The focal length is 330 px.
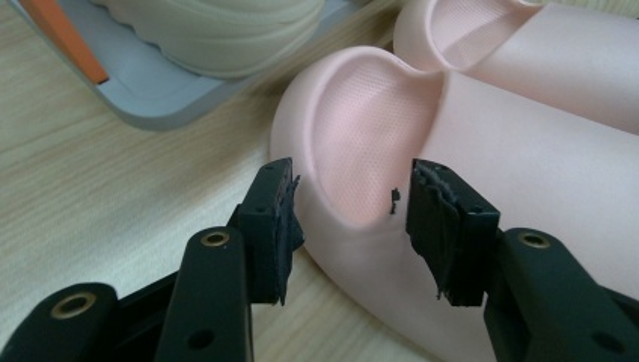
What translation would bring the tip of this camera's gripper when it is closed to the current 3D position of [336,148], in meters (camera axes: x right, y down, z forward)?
(-0.002, -0.017, 0.044)

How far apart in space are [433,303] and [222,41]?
0.133m

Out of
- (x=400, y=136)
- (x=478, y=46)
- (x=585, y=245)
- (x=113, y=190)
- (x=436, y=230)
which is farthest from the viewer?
(x=478, y=46)

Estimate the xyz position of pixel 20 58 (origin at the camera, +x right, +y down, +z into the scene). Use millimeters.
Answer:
(-138, -57, 150)

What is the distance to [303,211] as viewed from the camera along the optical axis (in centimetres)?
11.9

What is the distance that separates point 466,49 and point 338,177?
0.116m

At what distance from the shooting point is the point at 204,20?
0.420 ft

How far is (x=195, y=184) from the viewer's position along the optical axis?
0.484 feet

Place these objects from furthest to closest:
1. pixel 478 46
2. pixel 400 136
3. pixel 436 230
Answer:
pixel 478 46, pixel 400 136, pixel 436 230

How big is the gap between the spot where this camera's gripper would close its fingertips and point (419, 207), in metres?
0.026

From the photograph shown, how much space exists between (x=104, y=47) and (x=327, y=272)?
14.6 cm

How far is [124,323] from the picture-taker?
0.062 m

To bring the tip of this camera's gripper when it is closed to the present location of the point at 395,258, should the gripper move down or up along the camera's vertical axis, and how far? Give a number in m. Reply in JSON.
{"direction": "down", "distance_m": 0.024}

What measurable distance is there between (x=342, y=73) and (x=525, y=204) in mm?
90

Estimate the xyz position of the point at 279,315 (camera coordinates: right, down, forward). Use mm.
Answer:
(-17, 56, 136)

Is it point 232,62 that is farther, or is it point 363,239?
point 232,62

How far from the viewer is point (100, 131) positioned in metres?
0.146

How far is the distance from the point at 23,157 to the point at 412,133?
170mm

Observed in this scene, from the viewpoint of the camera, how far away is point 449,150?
0.413 ft

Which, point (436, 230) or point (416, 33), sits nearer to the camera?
point (436, 230)

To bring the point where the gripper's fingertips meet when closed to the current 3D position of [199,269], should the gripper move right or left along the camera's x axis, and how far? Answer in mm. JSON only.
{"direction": "left", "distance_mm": 33}

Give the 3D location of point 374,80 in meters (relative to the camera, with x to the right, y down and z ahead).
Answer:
(0.027, -0.049, 0.159)

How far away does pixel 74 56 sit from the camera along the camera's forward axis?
5.20 inches

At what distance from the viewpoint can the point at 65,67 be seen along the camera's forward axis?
154 mm

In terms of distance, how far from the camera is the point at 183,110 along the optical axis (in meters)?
0.150

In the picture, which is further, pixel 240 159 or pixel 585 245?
pixel 240 159

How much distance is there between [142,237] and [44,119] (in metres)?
0.070
